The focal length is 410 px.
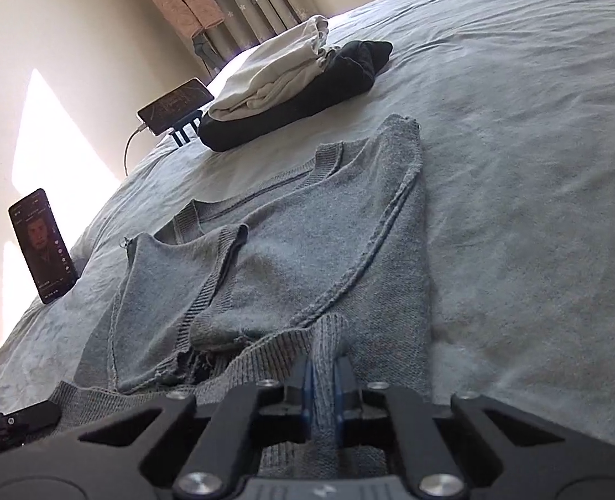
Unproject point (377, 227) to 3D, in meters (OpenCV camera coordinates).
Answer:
(0.041, -0.013, 0.237)

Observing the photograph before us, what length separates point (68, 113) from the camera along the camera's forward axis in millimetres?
1470

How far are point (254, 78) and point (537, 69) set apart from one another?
1.162ft

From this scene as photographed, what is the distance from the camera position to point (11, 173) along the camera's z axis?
116.7 centimetres

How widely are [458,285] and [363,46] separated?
44.7cm

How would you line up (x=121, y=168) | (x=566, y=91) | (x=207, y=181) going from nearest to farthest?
(x=566, y=91)
(x=207, y=181)
(x=121, y=168)

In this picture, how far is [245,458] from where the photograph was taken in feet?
0.223

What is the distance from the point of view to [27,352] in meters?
0.422

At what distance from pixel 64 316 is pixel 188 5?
2.162 metres

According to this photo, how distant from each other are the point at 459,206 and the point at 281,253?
0.115 metres

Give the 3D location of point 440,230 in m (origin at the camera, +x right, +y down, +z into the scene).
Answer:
(0.074, -0.011, 0.222)

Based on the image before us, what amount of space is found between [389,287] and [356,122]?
26.3 cm

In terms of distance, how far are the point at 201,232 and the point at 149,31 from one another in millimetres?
2330

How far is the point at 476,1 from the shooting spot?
25.07 inches

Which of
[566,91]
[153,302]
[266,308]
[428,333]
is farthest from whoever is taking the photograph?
[153,302]

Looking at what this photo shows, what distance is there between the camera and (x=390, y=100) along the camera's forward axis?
416 millimetres

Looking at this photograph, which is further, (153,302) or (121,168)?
(121,168)

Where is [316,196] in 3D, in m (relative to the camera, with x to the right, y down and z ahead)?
(0.006, -0.041, 0.314)

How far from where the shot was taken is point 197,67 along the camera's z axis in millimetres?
2479

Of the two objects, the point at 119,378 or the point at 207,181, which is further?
the point at 207,181

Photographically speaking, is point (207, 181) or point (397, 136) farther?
point (207, 181)

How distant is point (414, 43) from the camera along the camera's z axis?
56.5cm

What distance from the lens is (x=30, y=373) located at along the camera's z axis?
37.7 centimetres
